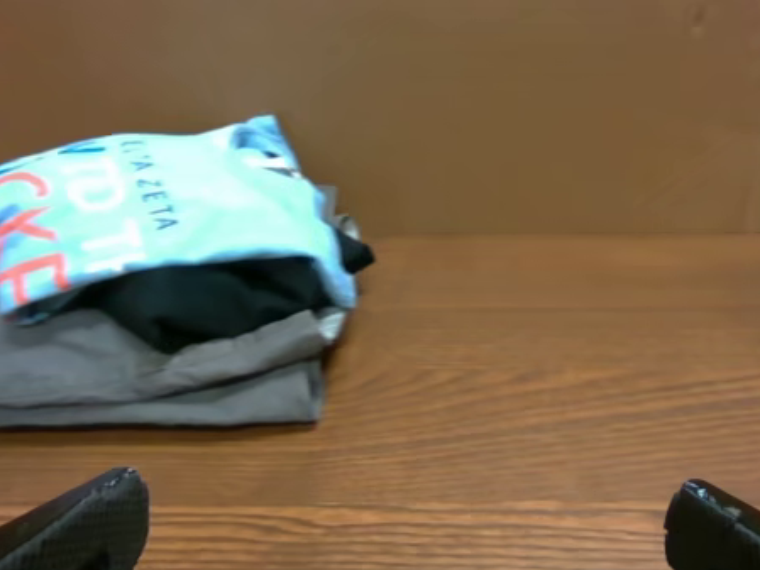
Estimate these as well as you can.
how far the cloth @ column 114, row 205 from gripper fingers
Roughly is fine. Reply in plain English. The distance separating the cloth @ column 114, row 205 from the fingertips is 34 centimeters.
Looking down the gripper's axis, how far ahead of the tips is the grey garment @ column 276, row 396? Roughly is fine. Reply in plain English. Depth-wise, along the approach, the grey garment @ column 276, row 396 lies in front of the fingers by 21 centimeters.
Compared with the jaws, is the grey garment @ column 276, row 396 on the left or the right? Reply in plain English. The grey garment @ column 276, row 396 is positioned to the gripper's left.
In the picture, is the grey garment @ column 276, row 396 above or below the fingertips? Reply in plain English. In the picture, the grey garment @ column 276, row 396 is above the fingertips.
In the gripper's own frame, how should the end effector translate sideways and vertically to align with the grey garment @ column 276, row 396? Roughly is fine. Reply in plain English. In the tool frame, pointing the fingers straight at the grey garment @ column 276, row 396 calls for a shift of 8 centimeters to the left and 13 centimeters down.
